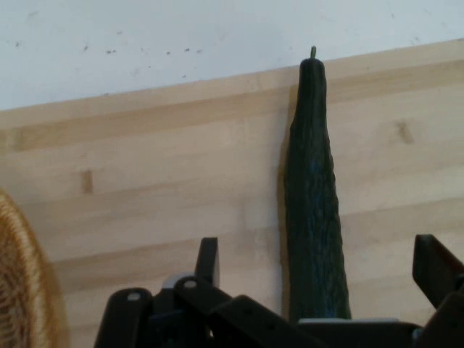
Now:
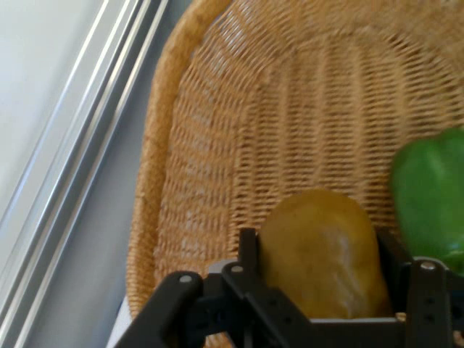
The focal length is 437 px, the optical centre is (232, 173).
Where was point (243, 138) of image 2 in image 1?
out of view
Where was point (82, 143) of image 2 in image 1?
out of view
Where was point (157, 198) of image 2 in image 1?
out of view
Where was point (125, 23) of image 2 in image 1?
out of view
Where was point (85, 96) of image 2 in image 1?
out of view
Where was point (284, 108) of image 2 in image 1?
out of view
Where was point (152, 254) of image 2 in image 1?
out of view
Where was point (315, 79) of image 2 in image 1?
out of view
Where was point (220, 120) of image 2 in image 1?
out of view
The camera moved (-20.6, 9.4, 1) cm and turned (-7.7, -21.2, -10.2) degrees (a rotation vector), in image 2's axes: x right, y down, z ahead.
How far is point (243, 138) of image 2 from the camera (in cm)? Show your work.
Same point in image 1: out of view, so can't triangulate
Estimated depth ≈ 36.1 cm
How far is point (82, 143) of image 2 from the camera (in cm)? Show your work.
Same point in image 1: out of view, so can't triangulate
Estimated depth ≈ 47.8 cm
